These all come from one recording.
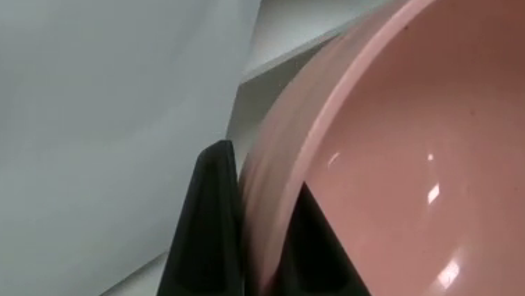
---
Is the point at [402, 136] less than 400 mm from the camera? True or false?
True

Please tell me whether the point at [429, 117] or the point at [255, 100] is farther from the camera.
point at [255, 100]

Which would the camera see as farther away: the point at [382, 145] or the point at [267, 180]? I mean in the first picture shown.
point at [382, 145]

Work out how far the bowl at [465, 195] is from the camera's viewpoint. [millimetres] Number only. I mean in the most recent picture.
167

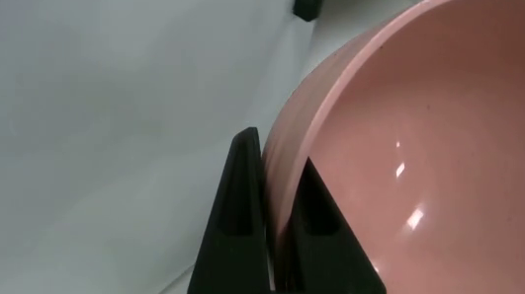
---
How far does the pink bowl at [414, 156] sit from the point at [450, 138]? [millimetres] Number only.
18

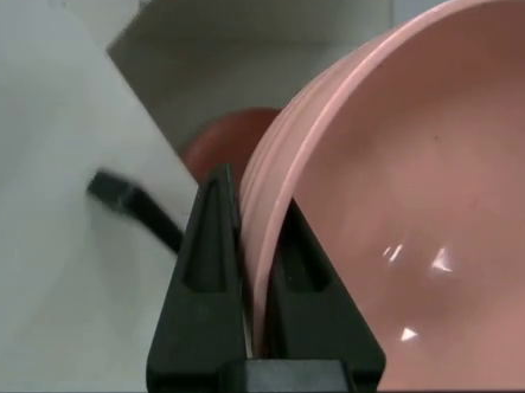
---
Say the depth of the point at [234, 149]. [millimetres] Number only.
508

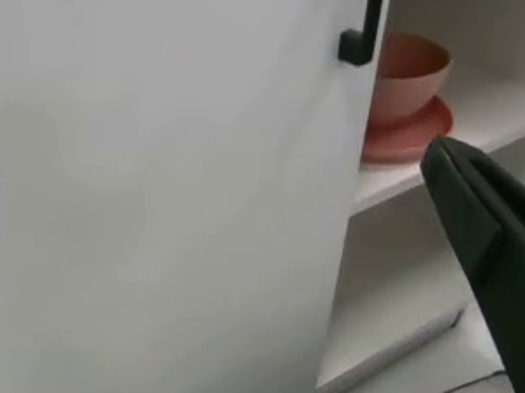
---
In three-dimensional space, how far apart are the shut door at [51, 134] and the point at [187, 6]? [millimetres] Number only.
100

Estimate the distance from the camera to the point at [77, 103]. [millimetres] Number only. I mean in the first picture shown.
314

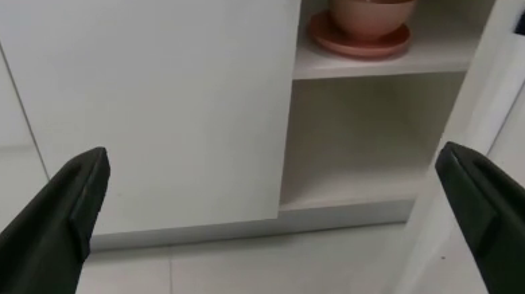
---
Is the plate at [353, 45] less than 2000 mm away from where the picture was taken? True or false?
True

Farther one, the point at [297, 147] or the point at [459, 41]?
point at [297, 147]

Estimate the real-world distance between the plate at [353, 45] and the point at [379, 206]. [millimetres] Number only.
380

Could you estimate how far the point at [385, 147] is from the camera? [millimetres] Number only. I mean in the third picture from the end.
156

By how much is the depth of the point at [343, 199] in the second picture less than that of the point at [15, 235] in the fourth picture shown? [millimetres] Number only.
155

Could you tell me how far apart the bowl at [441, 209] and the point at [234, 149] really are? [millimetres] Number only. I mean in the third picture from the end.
362

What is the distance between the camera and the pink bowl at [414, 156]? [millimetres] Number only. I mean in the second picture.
162

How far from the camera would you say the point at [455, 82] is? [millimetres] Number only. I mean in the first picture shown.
149

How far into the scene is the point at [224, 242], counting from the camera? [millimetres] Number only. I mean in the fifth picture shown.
907

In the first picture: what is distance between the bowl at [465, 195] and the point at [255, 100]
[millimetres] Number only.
720

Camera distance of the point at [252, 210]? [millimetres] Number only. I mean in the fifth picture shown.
819

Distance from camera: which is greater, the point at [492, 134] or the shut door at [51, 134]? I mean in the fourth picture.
point at [492, 134]

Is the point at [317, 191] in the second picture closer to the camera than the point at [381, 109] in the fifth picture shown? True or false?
True

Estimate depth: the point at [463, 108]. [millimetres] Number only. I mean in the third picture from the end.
153

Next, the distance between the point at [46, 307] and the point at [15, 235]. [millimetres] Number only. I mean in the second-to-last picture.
63

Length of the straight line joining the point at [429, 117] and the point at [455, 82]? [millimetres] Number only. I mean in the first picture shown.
13

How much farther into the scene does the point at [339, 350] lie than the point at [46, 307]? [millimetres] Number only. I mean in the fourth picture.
424

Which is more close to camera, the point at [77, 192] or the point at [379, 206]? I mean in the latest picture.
point at [77, 192]

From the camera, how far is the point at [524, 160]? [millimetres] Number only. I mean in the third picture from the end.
160

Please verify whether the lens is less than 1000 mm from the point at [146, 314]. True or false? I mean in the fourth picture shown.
True

